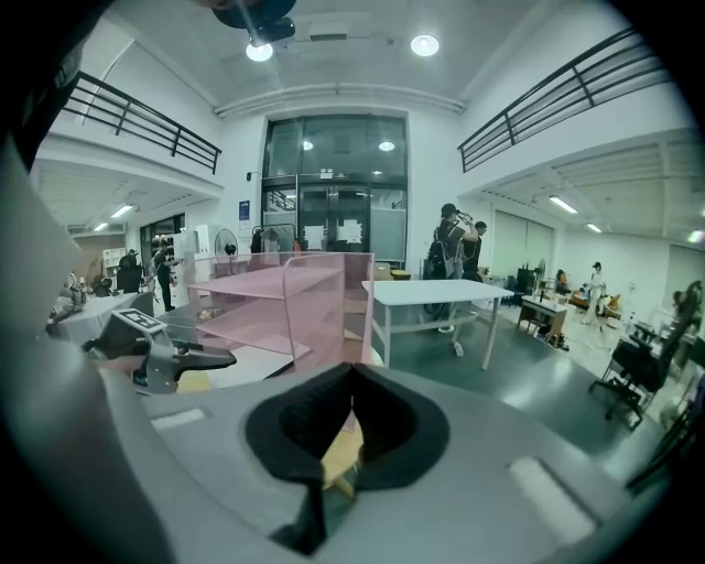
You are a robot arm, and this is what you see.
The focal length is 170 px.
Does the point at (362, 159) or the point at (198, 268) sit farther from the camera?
point at (362, 159)

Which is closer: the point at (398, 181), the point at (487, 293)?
point at (487, 293)

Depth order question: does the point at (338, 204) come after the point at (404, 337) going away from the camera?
Yes.

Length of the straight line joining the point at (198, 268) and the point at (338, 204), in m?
3.74

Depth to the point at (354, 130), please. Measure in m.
3.22

